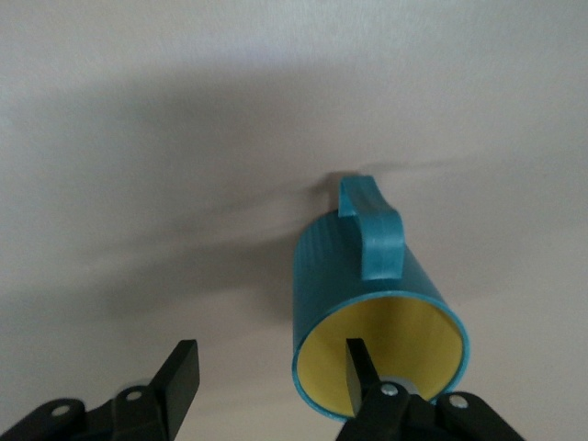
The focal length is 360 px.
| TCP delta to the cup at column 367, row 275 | 4.2 centimeters to the right, 3.7 centimeters up, 0.5 centimeters back |
